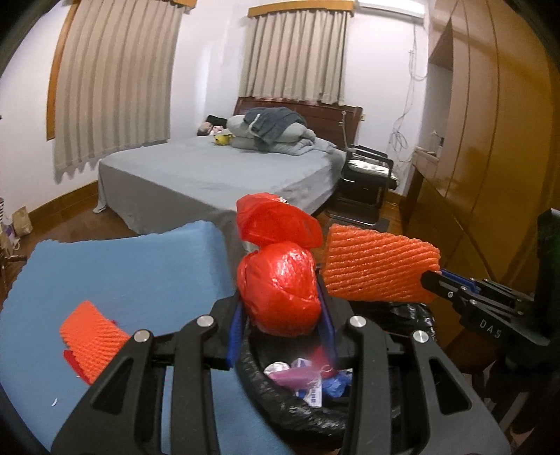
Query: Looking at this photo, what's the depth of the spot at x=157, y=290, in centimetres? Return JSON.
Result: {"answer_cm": 32.6}
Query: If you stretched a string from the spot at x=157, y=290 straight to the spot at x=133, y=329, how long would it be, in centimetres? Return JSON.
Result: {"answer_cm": 9.3}
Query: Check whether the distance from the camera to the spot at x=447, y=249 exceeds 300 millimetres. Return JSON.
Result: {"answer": true}
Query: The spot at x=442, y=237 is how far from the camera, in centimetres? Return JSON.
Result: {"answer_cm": 81.2}
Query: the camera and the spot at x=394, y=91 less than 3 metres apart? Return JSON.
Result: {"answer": true}
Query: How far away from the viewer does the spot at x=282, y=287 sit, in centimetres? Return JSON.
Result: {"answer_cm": 8.3}
